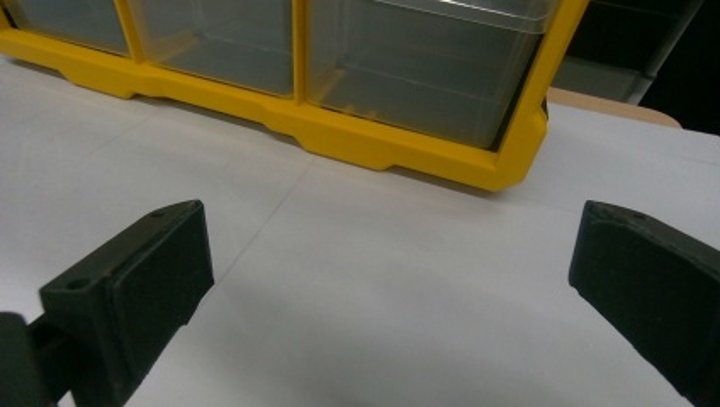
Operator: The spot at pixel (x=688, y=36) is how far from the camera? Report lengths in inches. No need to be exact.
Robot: approx. 40 inches
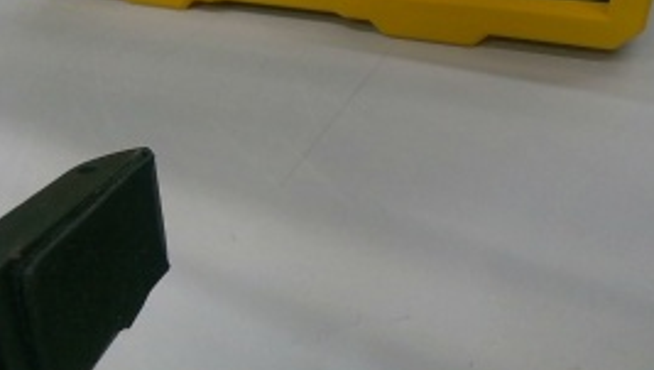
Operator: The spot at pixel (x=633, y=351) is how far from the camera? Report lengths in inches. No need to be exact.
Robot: approx. 5 inches
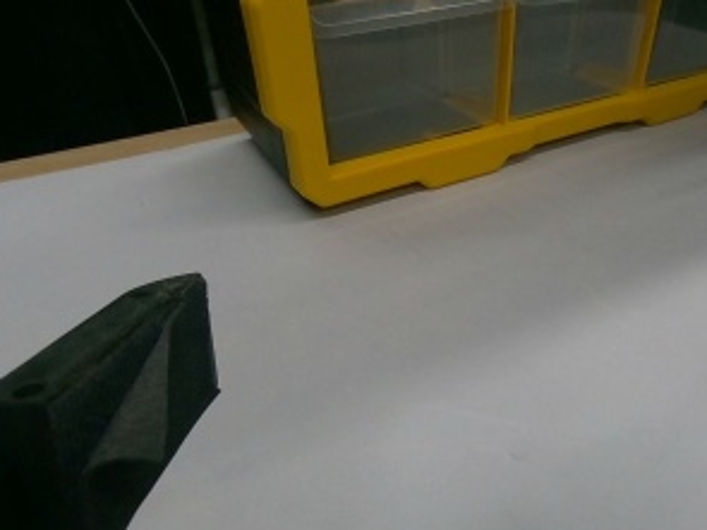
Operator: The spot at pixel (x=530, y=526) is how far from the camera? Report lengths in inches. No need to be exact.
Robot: approx. 5 inches
